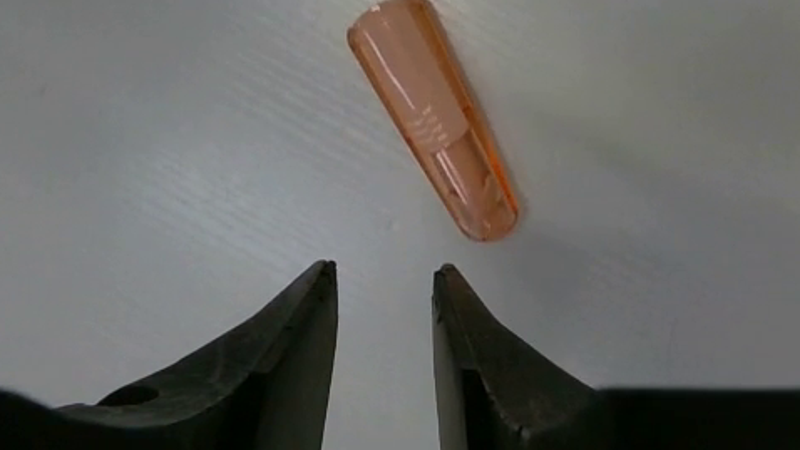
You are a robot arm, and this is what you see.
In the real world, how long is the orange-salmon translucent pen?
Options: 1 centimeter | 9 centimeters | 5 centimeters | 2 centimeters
9 centimeters
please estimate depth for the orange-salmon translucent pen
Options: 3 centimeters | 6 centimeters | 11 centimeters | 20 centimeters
20 centimeters
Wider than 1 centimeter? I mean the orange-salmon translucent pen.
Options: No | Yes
Yes
